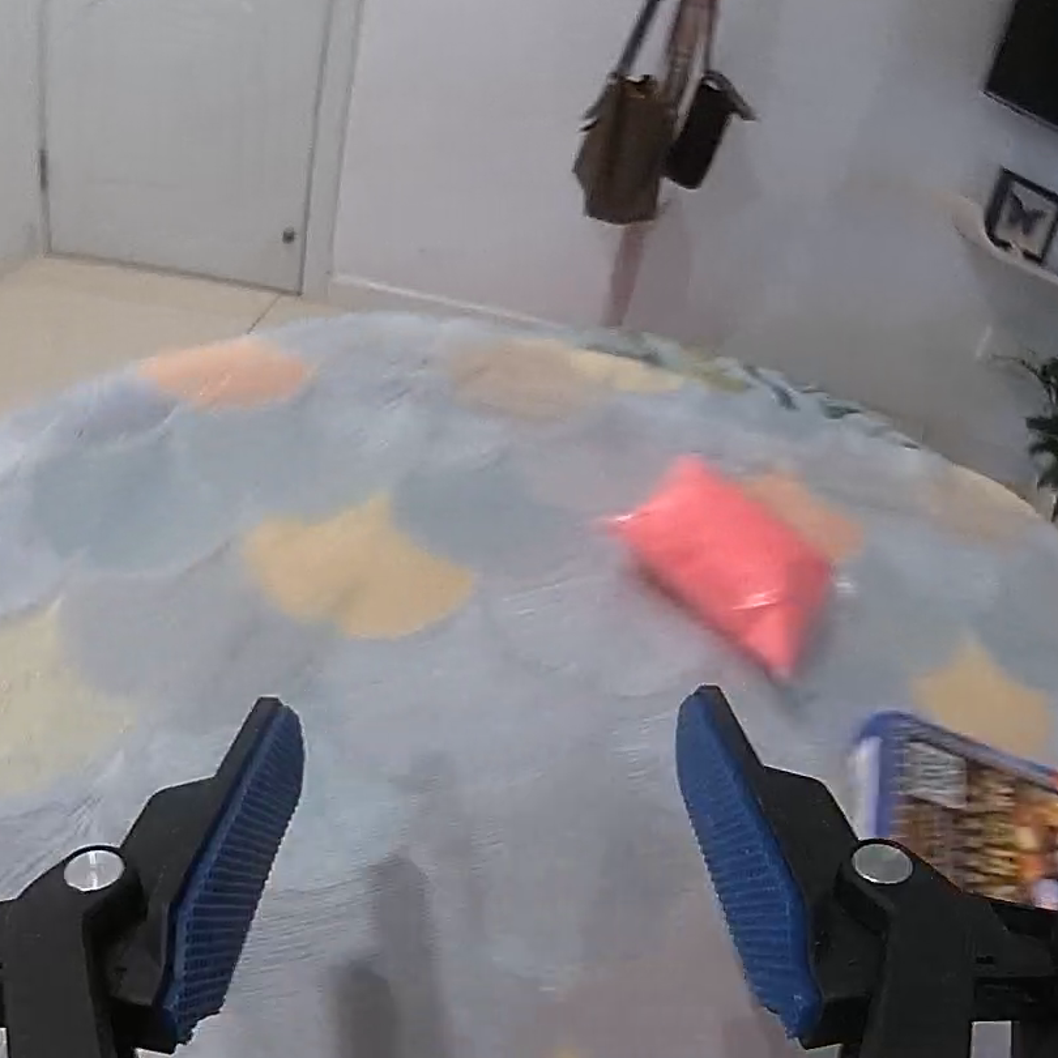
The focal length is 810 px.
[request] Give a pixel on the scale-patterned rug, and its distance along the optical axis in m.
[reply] (363,562), 0.215 m
